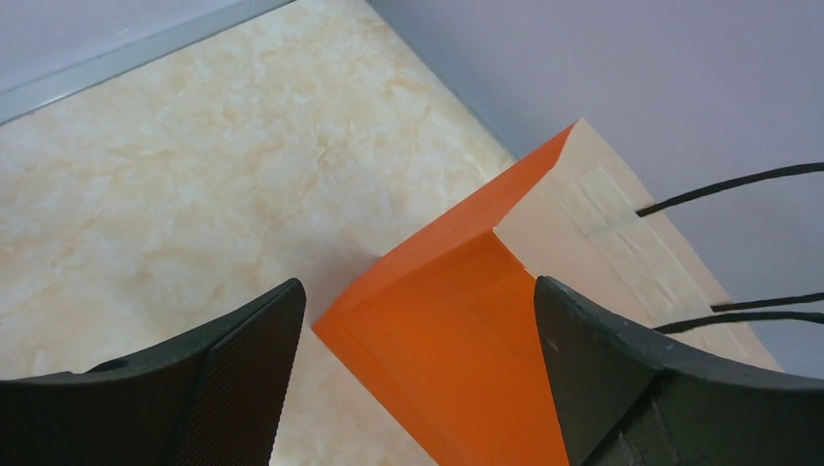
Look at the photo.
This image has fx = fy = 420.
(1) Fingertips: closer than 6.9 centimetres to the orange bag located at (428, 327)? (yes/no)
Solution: no
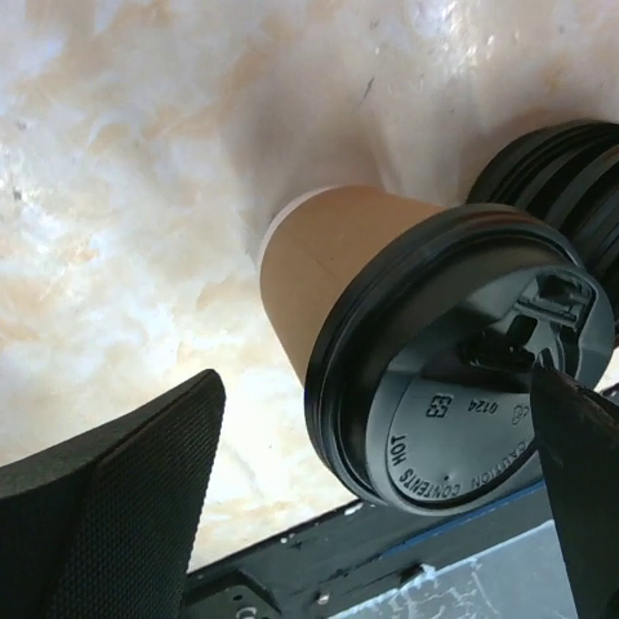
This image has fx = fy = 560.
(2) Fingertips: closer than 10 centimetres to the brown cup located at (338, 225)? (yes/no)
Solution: yes
